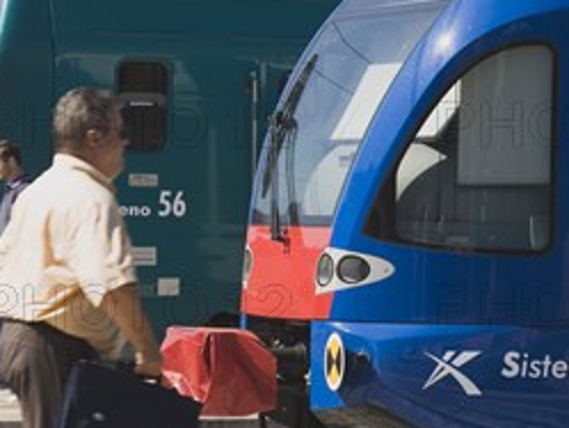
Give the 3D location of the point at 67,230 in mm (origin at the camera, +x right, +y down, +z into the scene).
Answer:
(-683, 50, 8906)

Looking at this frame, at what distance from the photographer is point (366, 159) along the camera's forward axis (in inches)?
512

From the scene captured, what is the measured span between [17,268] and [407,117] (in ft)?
13.7

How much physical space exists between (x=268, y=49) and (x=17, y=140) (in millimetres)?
2020

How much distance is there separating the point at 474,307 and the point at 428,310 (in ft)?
0.67

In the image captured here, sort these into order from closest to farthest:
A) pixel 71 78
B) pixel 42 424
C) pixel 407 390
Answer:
pixel 42 424 < pixel 407 390 < pixel 71 78

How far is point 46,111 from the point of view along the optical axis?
2071 cm

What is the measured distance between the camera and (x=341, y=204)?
1311cm

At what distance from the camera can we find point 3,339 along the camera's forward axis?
9001 mm

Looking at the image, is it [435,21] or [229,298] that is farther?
[229,298]

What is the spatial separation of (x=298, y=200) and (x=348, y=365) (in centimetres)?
142

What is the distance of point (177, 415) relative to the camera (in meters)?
8.78

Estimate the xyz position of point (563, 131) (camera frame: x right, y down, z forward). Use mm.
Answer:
(1254, -370, 12800)

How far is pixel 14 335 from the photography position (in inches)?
352

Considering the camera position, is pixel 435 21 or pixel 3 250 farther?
pixel 435 21

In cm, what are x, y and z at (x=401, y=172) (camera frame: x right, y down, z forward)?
(53, -19, 1290)

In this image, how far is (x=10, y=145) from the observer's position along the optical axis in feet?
60.4

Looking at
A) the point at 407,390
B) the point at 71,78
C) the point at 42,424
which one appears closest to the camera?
the point at 42,424

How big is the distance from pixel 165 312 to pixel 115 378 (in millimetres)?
12299

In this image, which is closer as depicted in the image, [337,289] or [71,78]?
[337,289]

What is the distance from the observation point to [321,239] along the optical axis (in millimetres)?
13479

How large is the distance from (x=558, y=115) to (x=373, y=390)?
4.88 feet

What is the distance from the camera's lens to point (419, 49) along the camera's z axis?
1301cm
